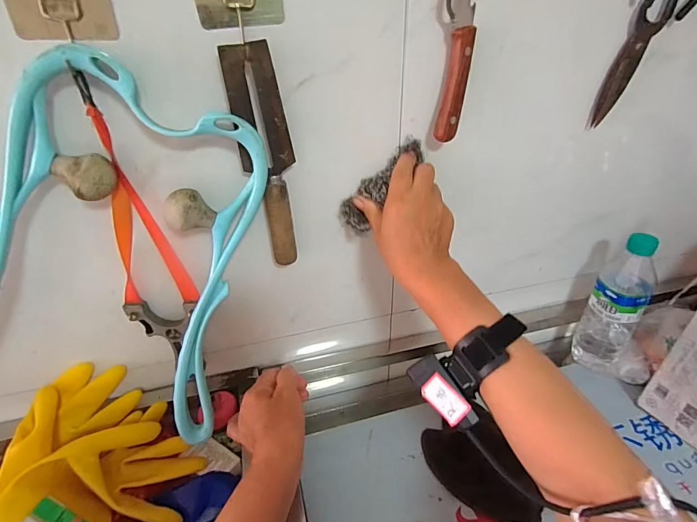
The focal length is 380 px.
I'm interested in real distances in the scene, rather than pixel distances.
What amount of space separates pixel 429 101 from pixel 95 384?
1.569 feet

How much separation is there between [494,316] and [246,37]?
318 millimetres

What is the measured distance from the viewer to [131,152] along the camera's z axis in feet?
1.105

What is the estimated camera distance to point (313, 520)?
0.417 m

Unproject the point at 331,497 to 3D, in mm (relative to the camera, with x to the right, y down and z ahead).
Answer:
(-20, 274, 436)

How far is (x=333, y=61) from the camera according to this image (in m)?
0.340

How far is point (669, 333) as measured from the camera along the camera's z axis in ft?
1.708

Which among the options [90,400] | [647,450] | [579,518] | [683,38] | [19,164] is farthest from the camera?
[683,38]

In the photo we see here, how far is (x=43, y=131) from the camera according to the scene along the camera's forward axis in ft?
0.951

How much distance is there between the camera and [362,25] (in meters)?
0.331

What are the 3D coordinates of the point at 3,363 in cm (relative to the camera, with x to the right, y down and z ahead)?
(-35.9, 10.7, 39.3)

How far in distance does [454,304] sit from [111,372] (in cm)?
38.9

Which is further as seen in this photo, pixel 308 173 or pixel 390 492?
pixel 390 492

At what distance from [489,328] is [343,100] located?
9.80 inches

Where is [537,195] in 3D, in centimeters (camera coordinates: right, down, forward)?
(24.4, -8.5, 48.7)

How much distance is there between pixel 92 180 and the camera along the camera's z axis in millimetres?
299

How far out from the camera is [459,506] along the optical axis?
428 millimetres

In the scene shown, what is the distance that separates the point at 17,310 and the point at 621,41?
0.680 m

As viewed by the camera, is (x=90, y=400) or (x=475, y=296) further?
(x=90, y=400)

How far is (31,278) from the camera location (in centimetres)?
36.7

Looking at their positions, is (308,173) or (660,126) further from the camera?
(660,126)

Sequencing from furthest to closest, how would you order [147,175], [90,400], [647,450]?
[647,450], [90,400], [147,175]

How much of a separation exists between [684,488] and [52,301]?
731 mm
